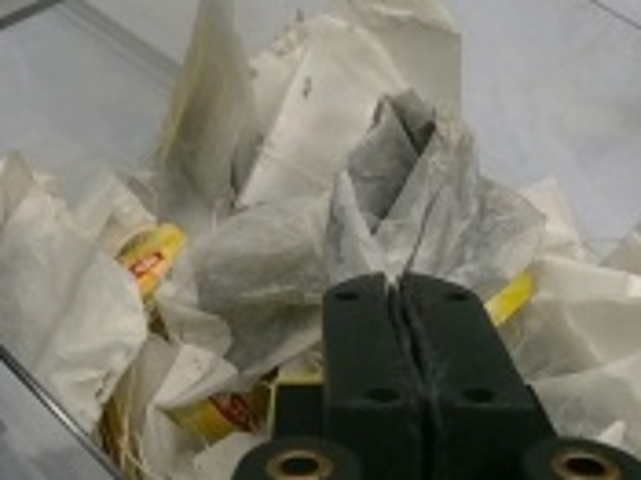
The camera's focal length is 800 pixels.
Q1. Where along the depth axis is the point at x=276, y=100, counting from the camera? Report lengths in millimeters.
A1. Depth: 189mm.

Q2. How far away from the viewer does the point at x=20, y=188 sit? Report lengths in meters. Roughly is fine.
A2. Estimated at 0.18m.

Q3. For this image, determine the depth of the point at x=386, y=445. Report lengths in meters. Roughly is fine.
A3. 0.08m or so.

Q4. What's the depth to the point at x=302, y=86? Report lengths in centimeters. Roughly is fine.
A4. It's roughly 18cm from the lens.

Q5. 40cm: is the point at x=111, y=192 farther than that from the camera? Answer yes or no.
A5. no

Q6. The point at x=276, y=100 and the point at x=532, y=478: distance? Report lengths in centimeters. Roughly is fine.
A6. Roughly 13cm in a straight line.

